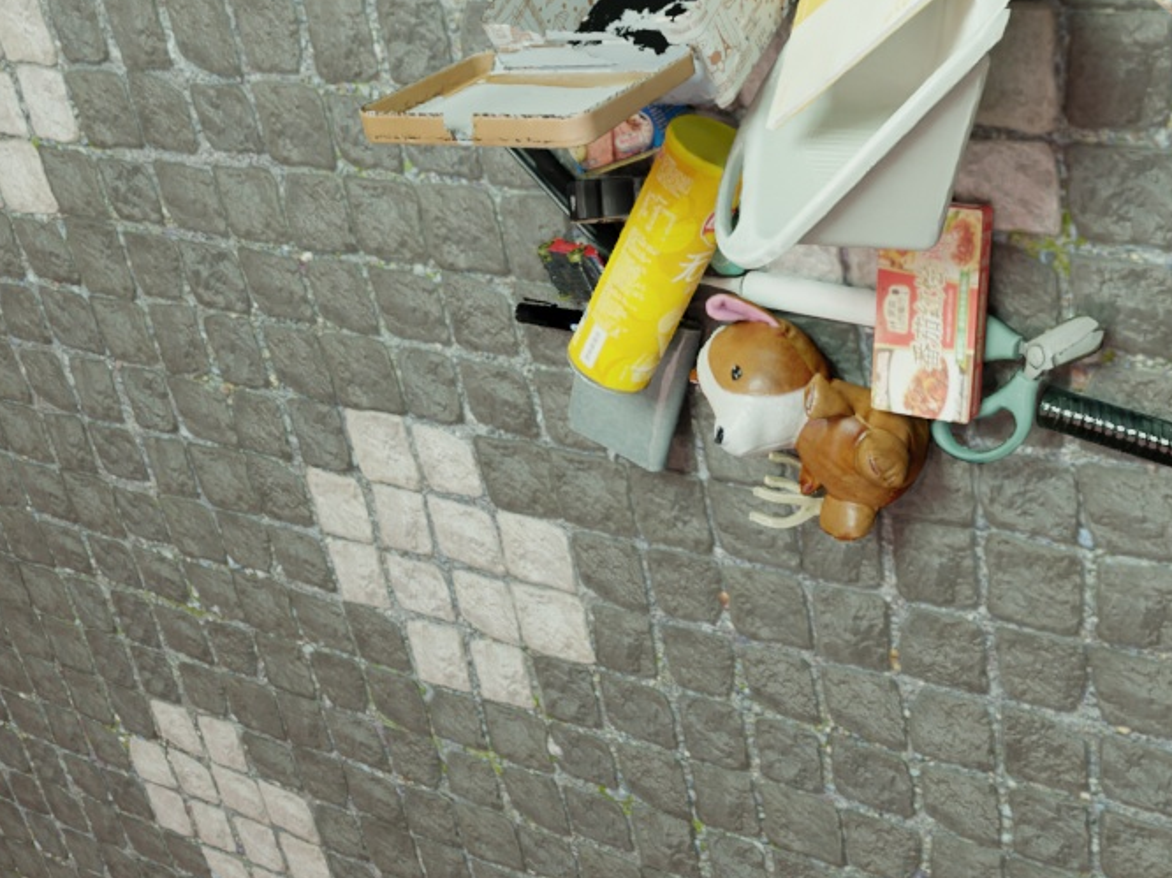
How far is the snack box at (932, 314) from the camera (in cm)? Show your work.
Edges: (954, 203), (939, 421)
Actual size across the line of sight ≈ 15.3 cm
Size in the image = √((954 − 939)² + (421 − 203)²) = 219 px
Focal length ≈ 1610 px
Distance = focal length × actual size / size in the image = 1610 × 15.3 / 219 = 112.5 cm
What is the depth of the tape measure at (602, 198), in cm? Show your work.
Edges: (570, 197), (637, 197)
Actual size across the line of sight ≈ 5.1 cm
Size in the image = 637 − 570 = 67 px
Distance = focal length × actual size / size in the image = 1610 × 5.1 / 67 = 122.6 cm
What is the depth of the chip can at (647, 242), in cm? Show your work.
Edges: (723, 121), (600, 386)
Actual size across the line of sight ≈ 21.5 cm
Size in the image = √((723 − 600)² + (386 − 121)²) = 292 px
Distance = focal length × actual size / size in the image = 1610 × 21.5 / 292 = 118.5 cm
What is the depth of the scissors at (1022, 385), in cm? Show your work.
Edges: (952, 456), (1097, 320)
Actual size across the line of sight ≈ 13.9 cm
Size in the image = √((1097 − 952)² + (456 − 320)²) = 199 px
Distance = focal length × actual size / size in the image = 1610 × 13.9 / 199 = 112.5 cm
